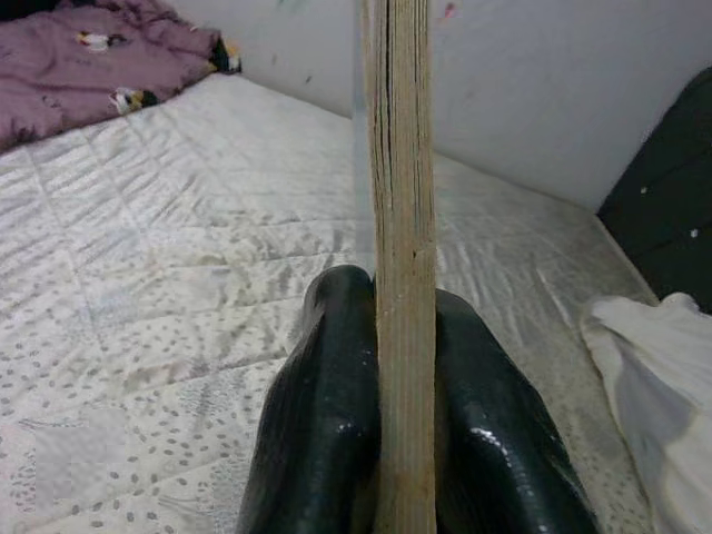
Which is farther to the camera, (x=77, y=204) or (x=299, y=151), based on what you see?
(x=299, y=151)

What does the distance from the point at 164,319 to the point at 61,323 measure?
0.11m

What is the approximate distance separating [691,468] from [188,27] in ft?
5.18

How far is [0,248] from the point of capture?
0.57 m

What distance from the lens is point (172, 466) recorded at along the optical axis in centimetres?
42.1

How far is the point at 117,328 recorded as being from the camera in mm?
525

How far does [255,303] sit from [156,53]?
974 millimetres

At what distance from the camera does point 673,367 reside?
0.64 m

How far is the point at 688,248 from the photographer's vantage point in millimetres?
1074

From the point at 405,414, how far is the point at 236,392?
19.07 inches

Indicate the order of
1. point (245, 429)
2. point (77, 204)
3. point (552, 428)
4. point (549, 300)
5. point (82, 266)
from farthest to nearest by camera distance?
point (549, 300) > point (77, 204) > point (82, 266) > point (245, 429) > point (552, 428)

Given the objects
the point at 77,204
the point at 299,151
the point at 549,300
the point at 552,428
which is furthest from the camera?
the point at 299,151

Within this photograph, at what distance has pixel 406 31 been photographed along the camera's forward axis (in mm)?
70

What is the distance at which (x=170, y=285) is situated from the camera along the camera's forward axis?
2.002ft

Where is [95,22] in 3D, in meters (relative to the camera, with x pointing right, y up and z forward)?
(-0.731, 0.677, 1.246)

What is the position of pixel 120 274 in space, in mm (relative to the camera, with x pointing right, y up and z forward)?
(-316, -10, 597)

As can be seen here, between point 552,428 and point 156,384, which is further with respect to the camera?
point 156,384

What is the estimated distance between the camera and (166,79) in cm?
113.3

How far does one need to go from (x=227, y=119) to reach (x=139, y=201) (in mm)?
485

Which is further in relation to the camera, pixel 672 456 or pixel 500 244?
pixel 500 244

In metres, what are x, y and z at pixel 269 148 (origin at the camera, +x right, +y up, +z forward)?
(-0.214, 0.284, 1.081)

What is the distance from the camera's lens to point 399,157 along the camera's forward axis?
0.222 ft

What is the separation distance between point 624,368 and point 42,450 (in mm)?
748
